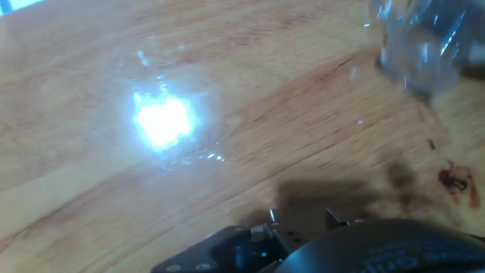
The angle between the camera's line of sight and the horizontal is 86 degrees.
